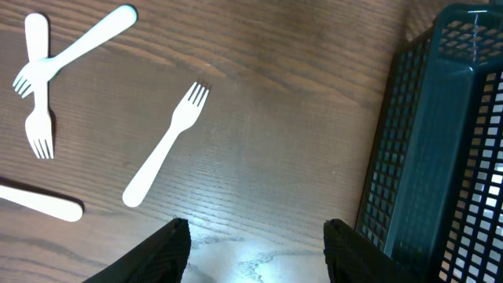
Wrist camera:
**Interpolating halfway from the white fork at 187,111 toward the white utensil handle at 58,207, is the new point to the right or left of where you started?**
left

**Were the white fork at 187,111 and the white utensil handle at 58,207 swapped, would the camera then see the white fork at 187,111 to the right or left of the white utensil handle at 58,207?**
left

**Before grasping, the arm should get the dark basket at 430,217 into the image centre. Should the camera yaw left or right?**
right

